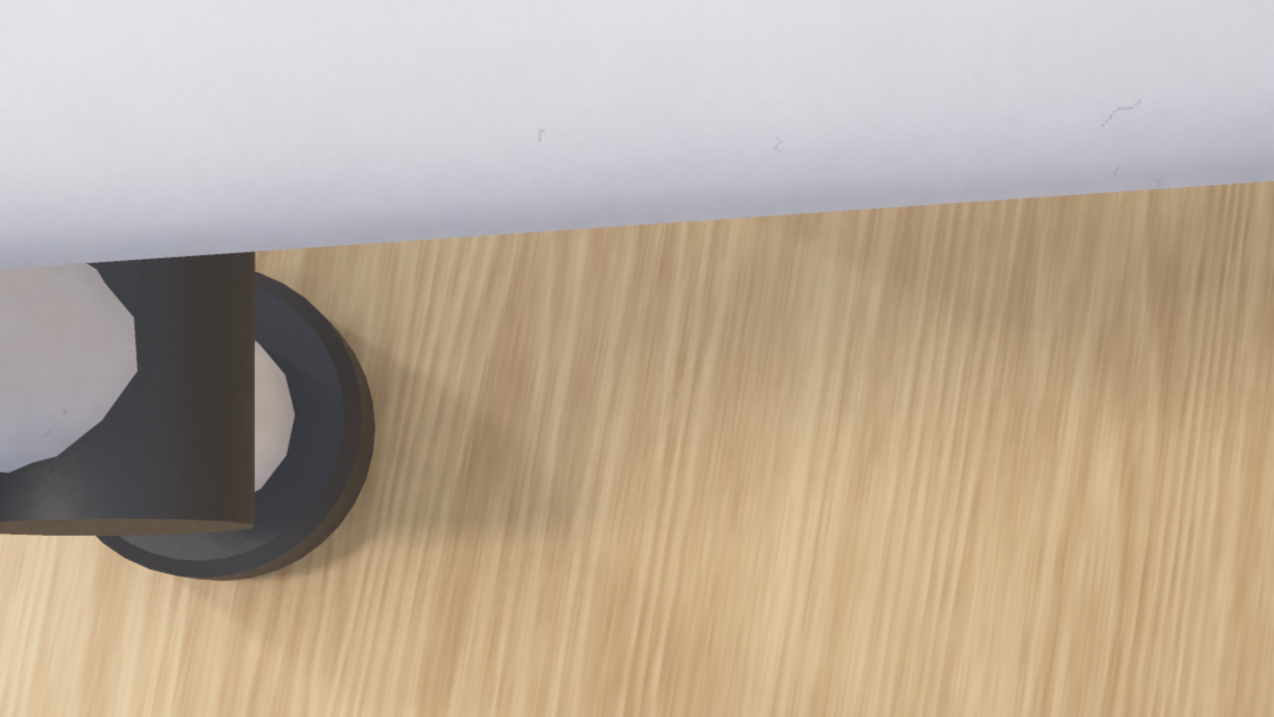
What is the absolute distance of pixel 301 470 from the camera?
529 millimetres

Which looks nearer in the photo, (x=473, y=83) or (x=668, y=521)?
(x=473, y=83)

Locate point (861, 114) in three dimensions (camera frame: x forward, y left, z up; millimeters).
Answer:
(265, -27, 30)

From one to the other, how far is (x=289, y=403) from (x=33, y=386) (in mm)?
140

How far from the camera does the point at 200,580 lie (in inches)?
22.05

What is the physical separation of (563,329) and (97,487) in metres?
0.186

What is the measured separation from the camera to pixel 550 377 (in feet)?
1.860

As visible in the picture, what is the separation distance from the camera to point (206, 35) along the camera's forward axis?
24.6 cm

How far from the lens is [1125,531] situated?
0.562 m

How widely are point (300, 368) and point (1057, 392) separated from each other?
0.194 meters

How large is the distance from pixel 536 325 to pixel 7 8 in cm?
33.1

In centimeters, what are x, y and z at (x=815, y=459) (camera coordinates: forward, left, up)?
(56.4, -4.6, -2.6)

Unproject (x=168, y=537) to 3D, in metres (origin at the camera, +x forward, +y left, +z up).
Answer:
(0.527, 0.113, -0.043)

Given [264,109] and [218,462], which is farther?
[218,462]

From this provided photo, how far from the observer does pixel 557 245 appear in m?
0.571

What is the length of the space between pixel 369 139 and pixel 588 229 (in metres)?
0.321

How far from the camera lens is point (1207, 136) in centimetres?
27.9

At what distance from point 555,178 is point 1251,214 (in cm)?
35.5

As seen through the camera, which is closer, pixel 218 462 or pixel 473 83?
pixel 473 83

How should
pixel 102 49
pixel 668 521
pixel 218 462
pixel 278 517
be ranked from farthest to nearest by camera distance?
pixel 668 521 → pixel 278 517 → pixel 218 462 → pixel 102 49

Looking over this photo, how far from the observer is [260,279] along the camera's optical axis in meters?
0.537

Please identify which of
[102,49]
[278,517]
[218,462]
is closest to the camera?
[102,49]

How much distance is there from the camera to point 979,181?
278 millimetres
